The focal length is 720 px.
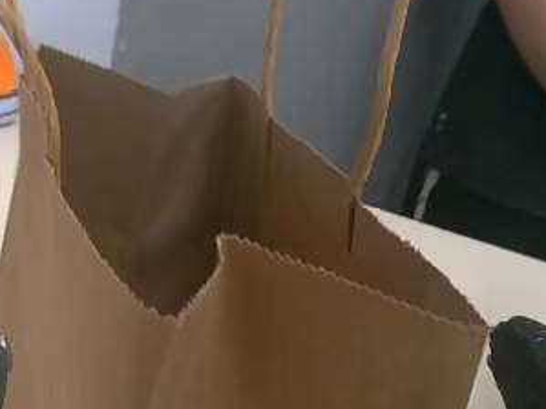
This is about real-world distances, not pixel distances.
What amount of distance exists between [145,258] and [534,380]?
194 millimetres

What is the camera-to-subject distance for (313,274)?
0.367ft

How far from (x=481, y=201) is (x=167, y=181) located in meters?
0.75

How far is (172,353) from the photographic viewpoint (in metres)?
0.11

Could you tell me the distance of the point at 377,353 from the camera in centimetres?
11.1

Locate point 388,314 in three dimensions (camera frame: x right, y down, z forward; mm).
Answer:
(17, 17, 110)

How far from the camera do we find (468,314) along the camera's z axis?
12.4cm

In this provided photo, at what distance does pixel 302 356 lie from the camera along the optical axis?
113mm

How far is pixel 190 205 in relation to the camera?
0.875 feet

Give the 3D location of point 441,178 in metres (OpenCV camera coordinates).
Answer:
(0.217, -0.031, 0.976)

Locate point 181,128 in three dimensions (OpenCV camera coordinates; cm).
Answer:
(-3.3, -2.7, 26.3)

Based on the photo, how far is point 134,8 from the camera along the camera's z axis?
0.97 m

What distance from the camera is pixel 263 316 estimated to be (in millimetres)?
113

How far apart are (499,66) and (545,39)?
60mm

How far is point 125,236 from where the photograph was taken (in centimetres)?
26.7
